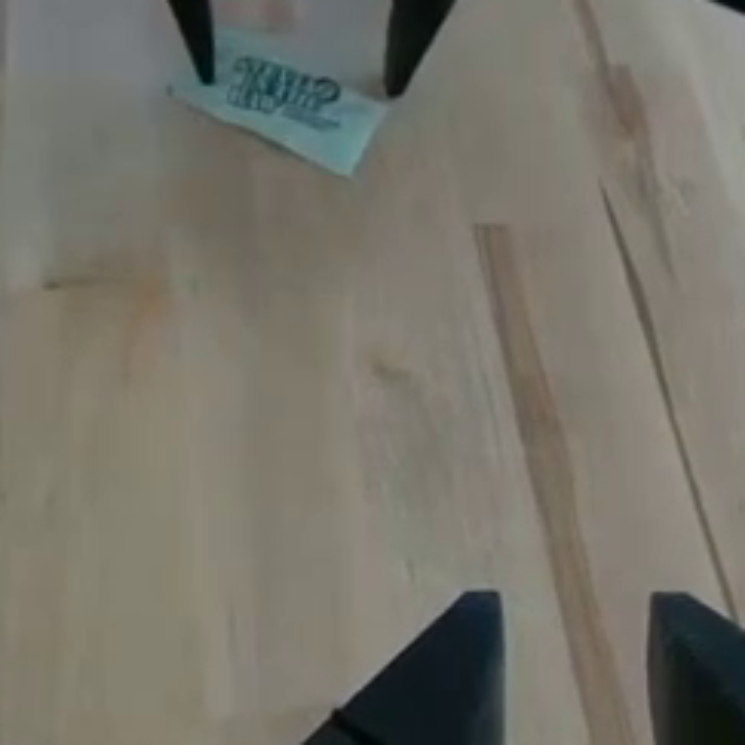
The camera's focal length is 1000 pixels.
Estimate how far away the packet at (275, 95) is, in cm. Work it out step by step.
Real size: about 5.4 cm
Endpoints: (215, 65), (368, 142)
Size in pixels = sqrt((368 - 215)^2 + (142 - 65)^2) = 171 px
Depth = focal length * real size / size in pixels = 1000 * 5.4 / 171 = 31.6 cm
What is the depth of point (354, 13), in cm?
32.7
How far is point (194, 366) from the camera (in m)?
0.263
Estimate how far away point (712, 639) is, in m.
0.093
